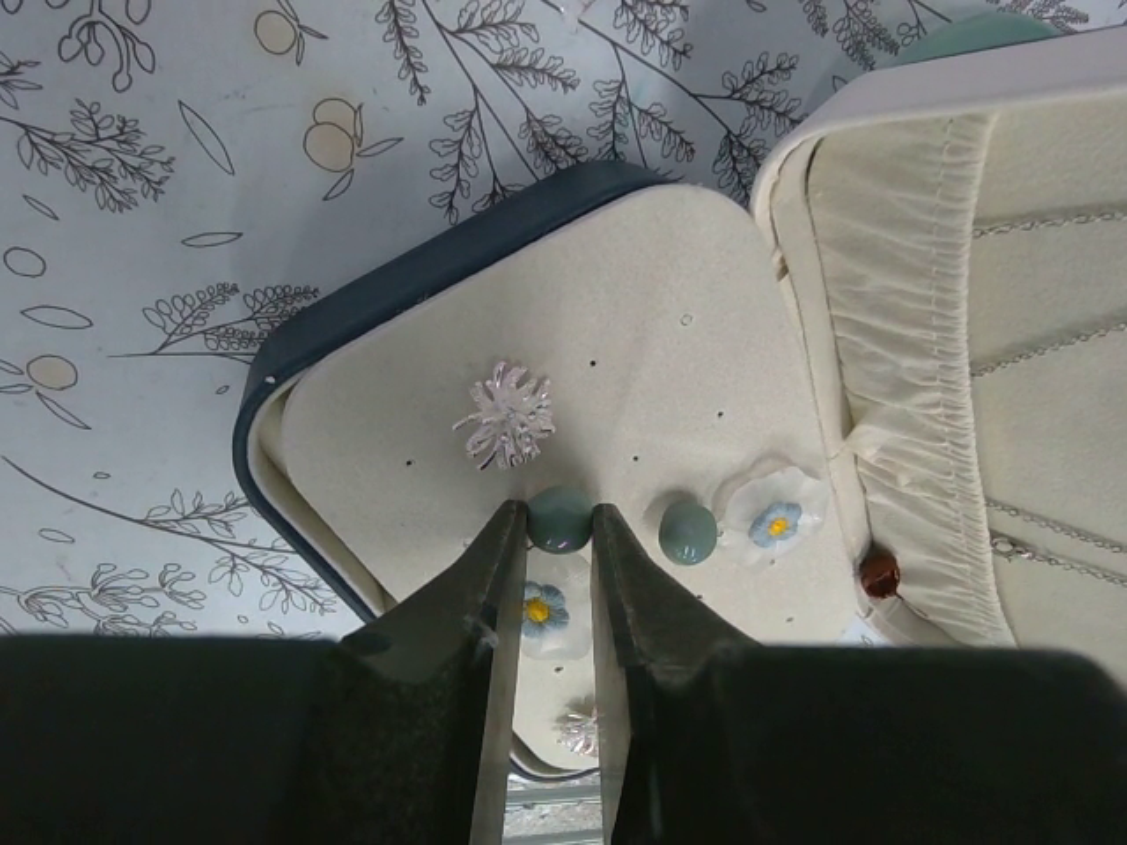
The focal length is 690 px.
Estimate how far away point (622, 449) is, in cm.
14.5
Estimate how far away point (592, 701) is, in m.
0.186
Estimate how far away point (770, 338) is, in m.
0.141
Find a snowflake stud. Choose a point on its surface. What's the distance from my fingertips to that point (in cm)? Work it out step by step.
Where the fingertips would meet: at (550, 516), depth ≈ 14.9 cm
Snowflake stud: at (515, 412), depth ≈ 13.1 cm
Ahead = object depth − fingertip depth = 13.1 − 14.9 = -1.8 cm
Right of the fingertips ≈ -0.6 cm
Down from the fingertips ≈ -2.2 cm
Distance = √(ahead² + right² + down²) = √((-1.8)² + (-0.6)² + (-2.2)²) = 2.9 cm
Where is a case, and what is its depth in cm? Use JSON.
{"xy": [934, 229], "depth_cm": 11.4}
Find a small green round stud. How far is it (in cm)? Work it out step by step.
Pixel: (687, 536)
Opposite edges: (688, 502), (688, 564)
Size in the image = 564 − 502 = 62 px
Physical size ≈ 1.4 cm
Depth = focal length × physical size ÷ size in the image = 690 × 1.4 ÷ 62 = 15.6 cm
